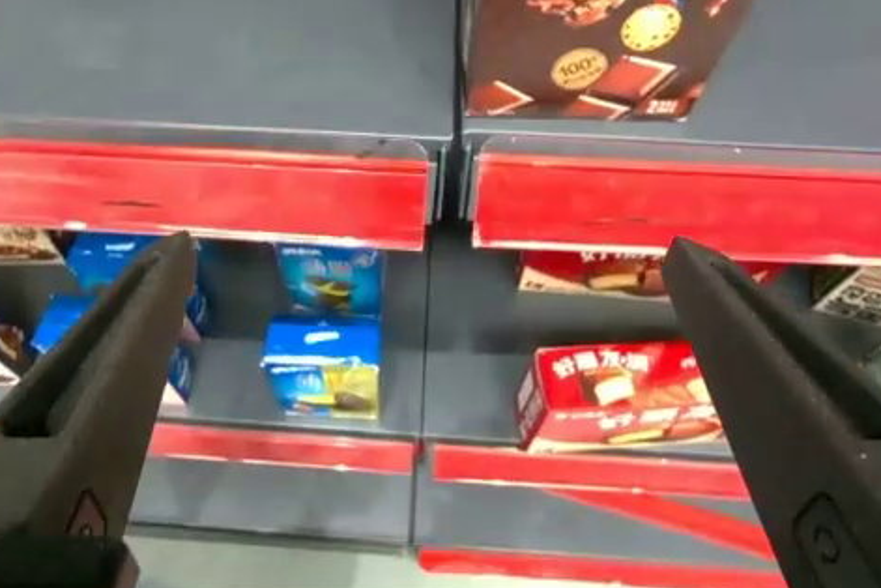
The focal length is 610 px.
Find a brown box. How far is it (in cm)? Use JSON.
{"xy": [616, 21], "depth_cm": 20.2}
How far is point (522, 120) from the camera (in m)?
0.241
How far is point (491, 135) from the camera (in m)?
0.239
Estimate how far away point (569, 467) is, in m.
0.573
